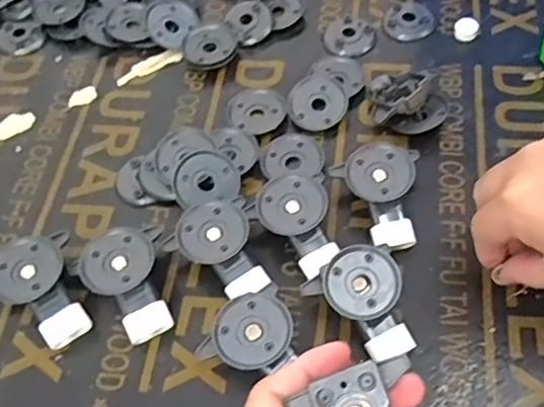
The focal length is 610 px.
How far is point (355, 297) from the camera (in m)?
0.34
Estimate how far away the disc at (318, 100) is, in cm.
44.2
